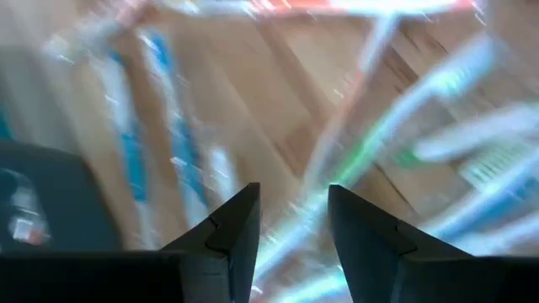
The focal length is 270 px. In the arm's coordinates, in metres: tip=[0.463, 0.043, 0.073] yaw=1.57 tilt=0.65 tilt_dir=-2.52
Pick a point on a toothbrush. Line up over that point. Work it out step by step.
Toothbrush: pixel (111, 71)
Where the gripper would land: (316, 200)
Error right in the image ≈ -0.156 m
Error up in the image ≈ 0.099 m
Image right, in the arm's axes = (cos(yaw), sin(yaw)) = (cos(1.57), sin(1.57)) = (0.001, 1.000)
Image up, in the arm's axes = (-sin(yaw), cos(yaw)) = (-1.000, 0.001)
Move = error right · image right + error up · image up = -0.156 · (0.001, 1.000) + 0.099 · (-1.000, 0.001) = (-0.099, -0.156) m
Goal = tip + move = (0.463, 0.043) + (-0.099, -0.156) = (0.364, -0.113) m
Length of the move = √((-0.099)² + (-0.156)²) = 0.185 m
Lined up already (within 0.02 m)? 0.185 ≥ 0.02, so no
